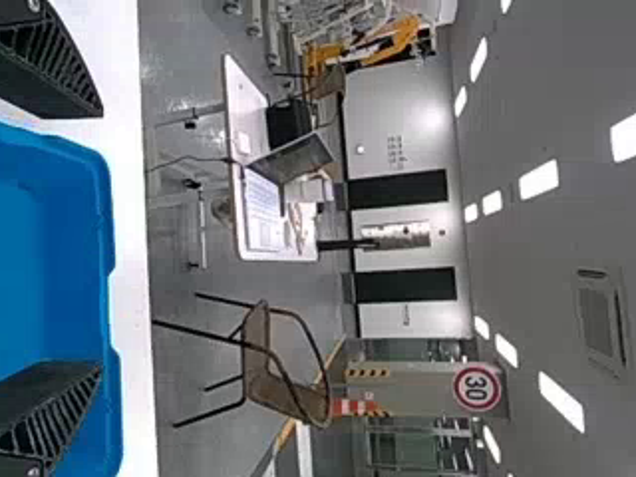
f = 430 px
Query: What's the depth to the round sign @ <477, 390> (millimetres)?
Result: Looks like 4343 millimetres.
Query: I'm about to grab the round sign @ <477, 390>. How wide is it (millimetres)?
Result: That'd be about 446 millimetres.
